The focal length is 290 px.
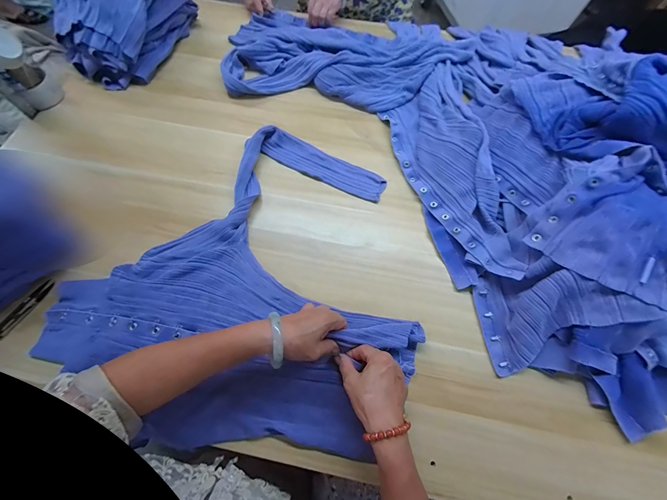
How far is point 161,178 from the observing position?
595mm

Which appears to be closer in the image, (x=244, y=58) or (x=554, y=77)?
(x=554, y=77)

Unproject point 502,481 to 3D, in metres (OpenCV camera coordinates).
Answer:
(0.225, 0.307, 0.388)

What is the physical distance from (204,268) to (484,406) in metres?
0.49

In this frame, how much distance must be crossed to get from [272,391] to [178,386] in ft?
0.43

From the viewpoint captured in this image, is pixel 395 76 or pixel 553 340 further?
pixel 395 76

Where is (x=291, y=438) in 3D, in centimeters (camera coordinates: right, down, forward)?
(-5.8, 25.9, 40.1)

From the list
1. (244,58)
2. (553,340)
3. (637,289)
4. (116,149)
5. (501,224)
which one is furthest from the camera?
(244,58)

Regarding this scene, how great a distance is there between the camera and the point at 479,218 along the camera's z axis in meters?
0.52

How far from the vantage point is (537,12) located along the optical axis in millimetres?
1404

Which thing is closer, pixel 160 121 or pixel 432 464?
pixel 432 464

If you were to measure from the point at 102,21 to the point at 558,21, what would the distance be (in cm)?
192.4

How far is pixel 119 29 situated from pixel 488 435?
1009 mm

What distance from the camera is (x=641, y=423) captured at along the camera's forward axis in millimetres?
404

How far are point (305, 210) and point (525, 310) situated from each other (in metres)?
0.40

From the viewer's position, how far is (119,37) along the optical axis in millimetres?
620

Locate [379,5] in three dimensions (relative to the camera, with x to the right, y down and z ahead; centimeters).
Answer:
(13.9, -73.4, 87.7)

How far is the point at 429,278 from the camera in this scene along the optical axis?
0.51m

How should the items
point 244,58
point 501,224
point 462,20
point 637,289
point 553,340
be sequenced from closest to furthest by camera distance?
1. point 637,289
2. point 553,340
3. point 501,224
4. point 244,58
5. point 462,20

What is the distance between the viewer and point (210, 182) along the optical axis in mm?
580

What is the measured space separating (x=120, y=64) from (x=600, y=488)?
1.12 meters

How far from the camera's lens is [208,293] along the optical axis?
48.4cm

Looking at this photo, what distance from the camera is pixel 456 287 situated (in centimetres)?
49.4
